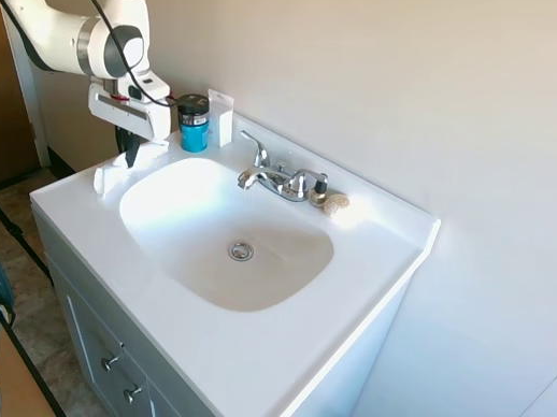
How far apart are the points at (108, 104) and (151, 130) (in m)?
0.122
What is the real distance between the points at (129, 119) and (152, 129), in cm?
6.2
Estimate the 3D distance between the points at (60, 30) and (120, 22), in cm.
9.3
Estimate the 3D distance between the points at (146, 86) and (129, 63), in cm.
8.0
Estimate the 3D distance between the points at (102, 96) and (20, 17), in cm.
25.1
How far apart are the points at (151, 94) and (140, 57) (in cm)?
6.8
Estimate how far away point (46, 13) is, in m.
0.665
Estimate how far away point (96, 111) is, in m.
0.875
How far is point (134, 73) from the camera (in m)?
0.768
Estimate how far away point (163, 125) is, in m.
0.793
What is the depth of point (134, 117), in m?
0.808
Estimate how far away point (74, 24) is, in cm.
66.2
